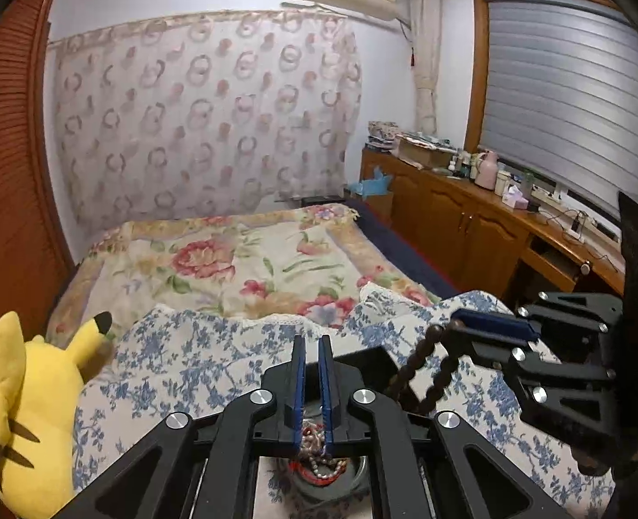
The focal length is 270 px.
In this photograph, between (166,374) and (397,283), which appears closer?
(166,374)

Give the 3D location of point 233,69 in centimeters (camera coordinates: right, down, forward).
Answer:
(-56.2, -130.0, 145.0)

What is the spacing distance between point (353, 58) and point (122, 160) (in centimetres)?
184.8

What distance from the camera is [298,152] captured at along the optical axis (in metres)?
1.940

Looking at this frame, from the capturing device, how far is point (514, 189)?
116.7 cm

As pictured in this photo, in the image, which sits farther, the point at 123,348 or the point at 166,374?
the point at 123,348

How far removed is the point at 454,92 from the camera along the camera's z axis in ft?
5.187

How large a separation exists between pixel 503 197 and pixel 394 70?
56.67 inches

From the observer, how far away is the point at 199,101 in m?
1.474

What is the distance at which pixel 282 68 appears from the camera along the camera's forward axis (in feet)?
5.128

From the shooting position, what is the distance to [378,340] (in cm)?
33.9

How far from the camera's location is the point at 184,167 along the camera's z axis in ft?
5.425

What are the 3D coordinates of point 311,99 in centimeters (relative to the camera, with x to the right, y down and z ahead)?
(-4.5, -118.3, 175.6)

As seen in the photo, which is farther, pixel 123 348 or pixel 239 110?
pixel 239 110

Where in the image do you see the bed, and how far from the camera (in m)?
[180,360], 0.506 m

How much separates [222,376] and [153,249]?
947mm

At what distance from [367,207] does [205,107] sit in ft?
4.162

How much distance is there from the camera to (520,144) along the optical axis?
1.282 m
